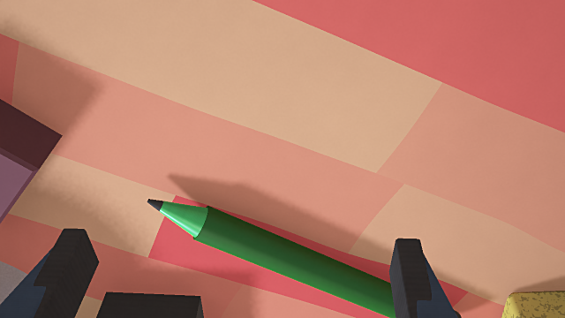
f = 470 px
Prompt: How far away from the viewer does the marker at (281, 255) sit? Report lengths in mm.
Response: The camera is 175 mm from the marker at (281, 255).

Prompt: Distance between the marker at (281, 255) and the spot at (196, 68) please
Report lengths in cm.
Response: It comes to 7.7 cm.

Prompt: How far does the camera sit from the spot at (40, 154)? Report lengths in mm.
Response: Its depth is about 146 mm.

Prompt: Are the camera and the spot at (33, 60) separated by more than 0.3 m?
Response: No.

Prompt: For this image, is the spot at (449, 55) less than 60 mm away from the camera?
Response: No.

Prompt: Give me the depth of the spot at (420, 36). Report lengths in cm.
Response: About 13.1 cm from the camera.

